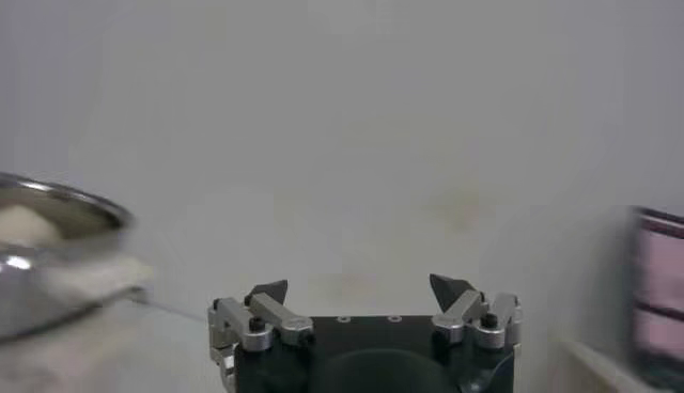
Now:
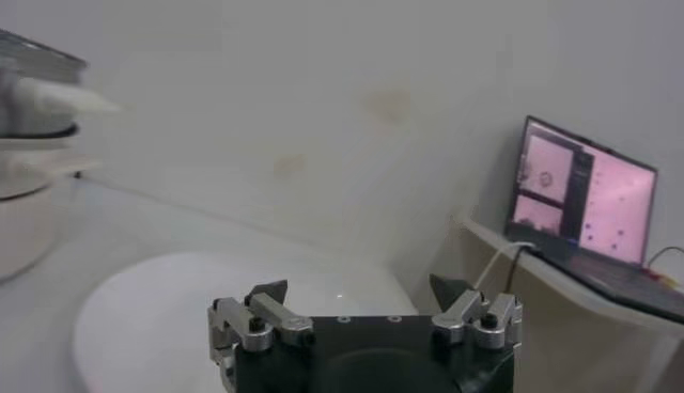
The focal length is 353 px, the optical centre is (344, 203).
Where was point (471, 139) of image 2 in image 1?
[574, 239]
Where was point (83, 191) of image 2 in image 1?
[150, 322]
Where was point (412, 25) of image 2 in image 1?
[482, 121]
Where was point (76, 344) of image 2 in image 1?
out of view
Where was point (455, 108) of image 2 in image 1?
[547, 205]
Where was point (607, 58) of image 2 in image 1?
out of view
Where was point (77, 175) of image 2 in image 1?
[148, 302]
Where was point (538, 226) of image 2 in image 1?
out of view
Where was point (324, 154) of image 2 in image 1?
[394, 268]
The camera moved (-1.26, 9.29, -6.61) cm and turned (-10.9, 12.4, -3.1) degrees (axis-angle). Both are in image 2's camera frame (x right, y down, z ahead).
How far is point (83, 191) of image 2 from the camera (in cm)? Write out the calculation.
In image 1: (150, 322)
Lens distortion: small
Corrected for the turn = (150, 322) rotated by (10.9, -12.4, 3.1) degrees = (42, 250)
Disparity in y = 250 − 191 = 59 px
Pixels from centre = 250 − 203 = 47 px
Depth = (focal length × move down − pixels from centre × move ahead) ÷ disparity = (353 × 9.29 − 47 × (-6.61)) ÷ 59 = (3279.37 − (-310.67)) ÷ 59 = 3590.04 ÷ 59 = 60.8 cm
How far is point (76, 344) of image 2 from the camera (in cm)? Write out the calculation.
In image 1: out of view, so can't triangulate
Depth ≈ 26.6 cm
